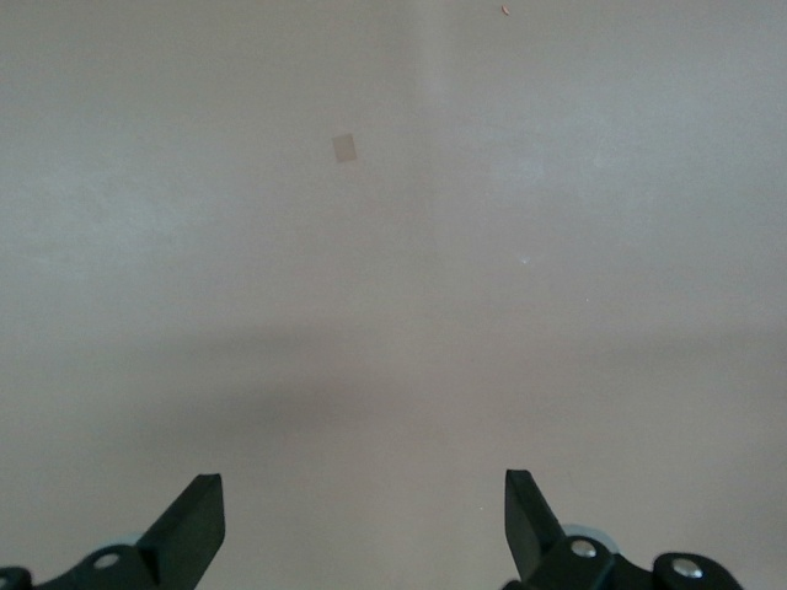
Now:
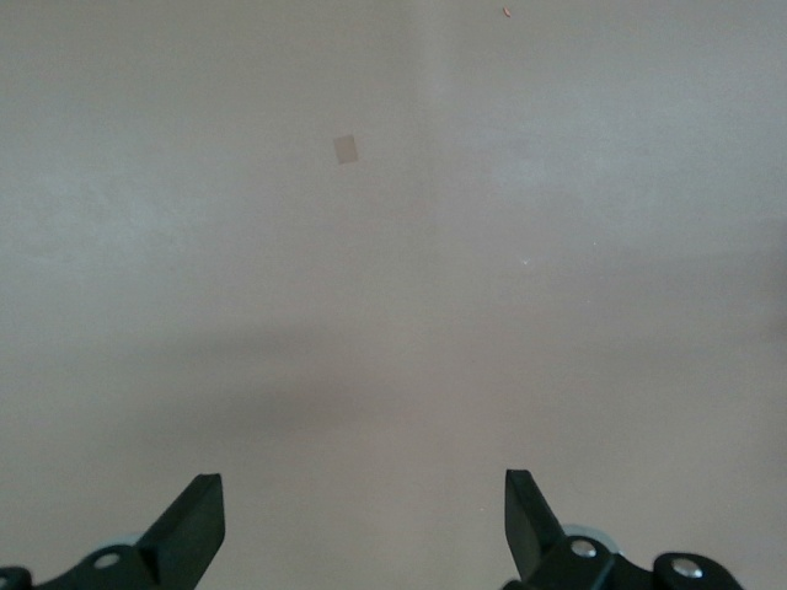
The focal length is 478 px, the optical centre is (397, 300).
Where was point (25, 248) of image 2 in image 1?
[23, 248]
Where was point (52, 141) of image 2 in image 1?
[50, 141]
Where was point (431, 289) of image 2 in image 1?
[430, 288]
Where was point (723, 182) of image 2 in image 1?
[722, 180]
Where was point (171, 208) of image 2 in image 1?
[170, 207]
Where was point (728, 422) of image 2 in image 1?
[728, 420]
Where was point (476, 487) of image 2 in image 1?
[475, 486]
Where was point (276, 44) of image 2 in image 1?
[274, 43]
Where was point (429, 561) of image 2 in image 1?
[429, 560]
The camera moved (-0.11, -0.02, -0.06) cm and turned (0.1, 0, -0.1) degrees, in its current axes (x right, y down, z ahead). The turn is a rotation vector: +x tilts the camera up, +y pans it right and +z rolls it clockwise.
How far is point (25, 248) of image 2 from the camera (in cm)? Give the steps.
Match in image 1: (23, 248)
Lens distortion: small
With the camera's turn undone = (23, 248) rotated by (-0.1, 0, 0.1) degrees = (23, 248)
Disparity in x = 23 − 25 = -2 px, too small to triangulate
Depth by eye ≈ 57.0 cm
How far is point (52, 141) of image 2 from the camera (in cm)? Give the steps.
Match in image 1: (50, 141)
Lens distortion: small
With the camera's turn undone = (50, 141) rotated by (-0.1, 0, 0.1) degrees = (50, 141)
Disparity in x = 50 − 52 = -2 px, too small to triangulate
Depth by eye ≈ 55.2 cm
